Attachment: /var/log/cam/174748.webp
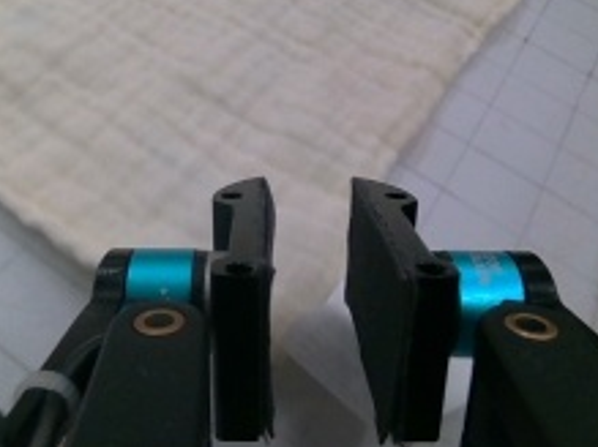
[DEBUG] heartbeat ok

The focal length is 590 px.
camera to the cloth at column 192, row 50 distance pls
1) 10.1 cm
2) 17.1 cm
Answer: 2
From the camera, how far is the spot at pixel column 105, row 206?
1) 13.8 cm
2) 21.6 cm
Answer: 1
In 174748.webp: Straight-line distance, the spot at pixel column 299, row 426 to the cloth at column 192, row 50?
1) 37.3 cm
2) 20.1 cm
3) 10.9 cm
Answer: 3
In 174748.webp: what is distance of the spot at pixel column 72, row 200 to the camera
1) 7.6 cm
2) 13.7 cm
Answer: 2
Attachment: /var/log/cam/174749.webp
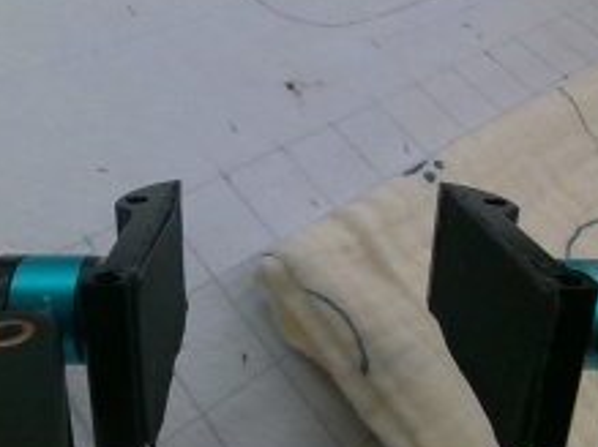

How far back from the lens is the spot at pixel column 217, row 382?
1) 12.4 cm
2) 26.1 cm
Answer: 1
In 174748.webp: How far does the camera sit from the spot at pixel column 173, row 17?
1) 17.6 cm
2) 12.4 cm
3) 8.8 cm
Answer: 1
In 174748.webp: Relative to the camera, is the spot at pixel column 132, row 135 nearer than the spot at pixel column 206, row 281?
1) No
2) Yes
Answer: 1
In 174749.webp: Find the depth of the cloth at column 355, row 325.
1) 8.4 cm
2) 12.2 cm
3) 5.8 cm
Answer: 2
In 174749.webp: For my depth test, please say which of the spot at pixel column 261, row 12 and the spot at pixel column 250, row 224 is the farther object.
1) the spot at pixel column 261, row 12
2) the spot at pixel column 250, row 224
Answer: 1
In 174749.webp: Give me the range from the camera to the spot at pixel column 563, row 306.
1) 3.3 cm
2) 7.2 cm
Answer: 2
